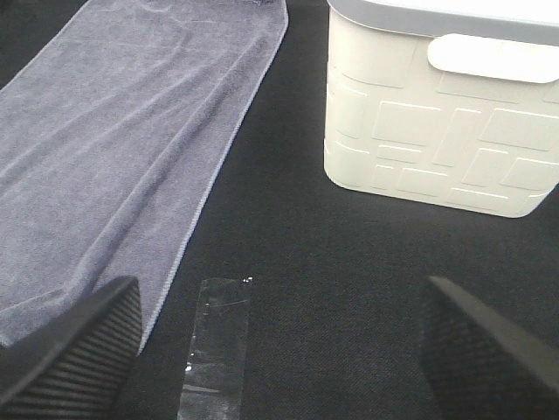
### In this image, is the cream bin at 437,115 over 800mm away from the camera? True or false?
False.

### Tell me: the point at 47,35 or the point at 242,279, which is nearer the camera?
point at 242,279

### How far is the point at 352,21 from where the picture was taken in mm? Leave out the unit.
305

### What distance is the point at 338,402 from the camera at in mm? Leave out the unit.
322

### From where this photo was taken, how far away is the point at 255,227 in mm? Leave out the unit.
420

### Quick one: depth of the point at 404,184 in mm? Leave out the unit.
424

### Say the depth of the point at 516,121. Give it in mm. Leave out the unit.
336

